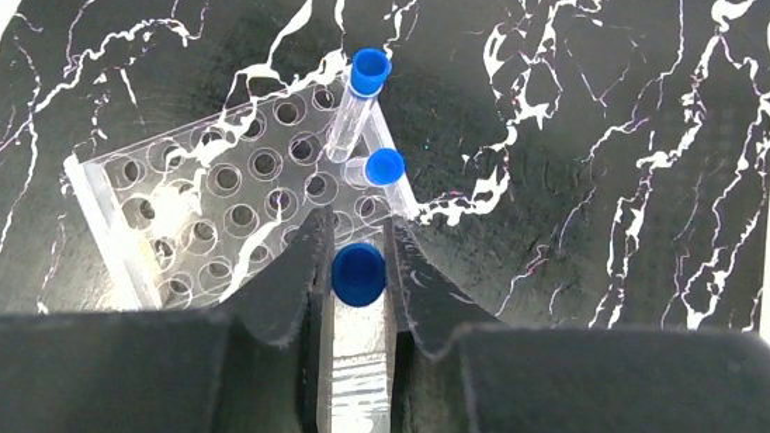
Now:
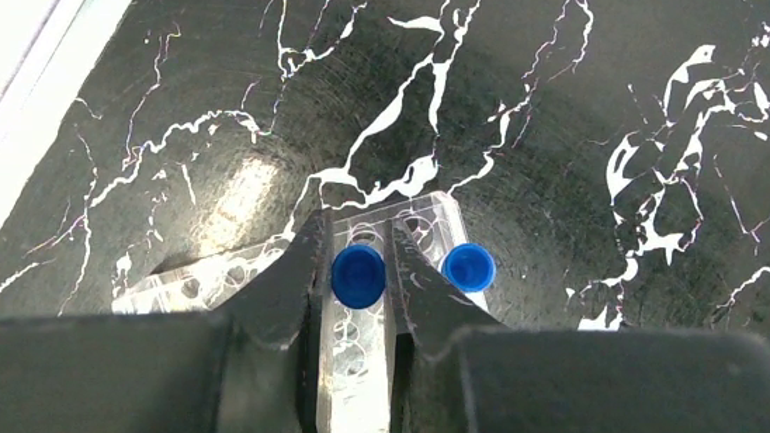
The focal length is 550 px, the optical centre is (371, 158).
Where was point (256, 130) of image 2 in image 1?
[186, 35]
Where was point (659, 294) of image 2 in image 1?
[536, 154]
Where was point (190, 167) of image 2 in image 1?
[128, 71]
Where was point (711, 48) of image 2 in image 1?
out of view
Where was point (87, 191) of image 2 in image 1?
[31, 98]
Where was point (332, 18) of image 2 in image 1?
out of view
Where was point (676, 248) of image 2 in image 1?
[545, 115]
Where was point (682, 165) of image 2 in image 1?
[541, 48]
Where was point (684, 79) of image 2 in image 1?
out of view
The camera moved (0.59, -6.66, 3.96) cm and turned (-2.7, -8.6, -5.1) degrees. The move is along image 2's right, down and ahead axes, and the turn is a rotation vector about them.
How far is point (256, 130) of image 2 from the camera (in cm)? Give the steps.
In image 1: (186, 35)
Lens distortion: small
Corrected for the turn = (186, 35) rotated by (2.7, 8.6, 5.1) degrees = (285, 0)
Disparity in y = 0 - 130 = -130 px
Pixels from centre = 0 - 158 = -158 px
Depth = (focal length · move down - pixels from centre · move ahead) / disparity = (550 · (-6.66) - (-158) · 3.96) / (-130) = (-3663 - (-625.68)) / (-130) = -3037.32 / (-130) = 23.4 cm
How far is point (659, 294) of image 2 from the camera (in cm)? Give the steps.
In image 1: (536, 154)
Lens distortion: small
Corrected for the turn = (536, 154) rotated by (2.7, 8.6, 5.1) degrees = (632, 146)
Disparity in y = 146 - 294 = -148 px
Pixels from centre = 146 - 158 = -12 px
Depth = (focal length · move down - pixels from centre · move ahead) / disparity = (550 · (-6.66) - (-12) · 3.96) / (-148) = (-3663 - (-47.52)) / (-148) = -3615.48 / (-148) = 24.4 cm
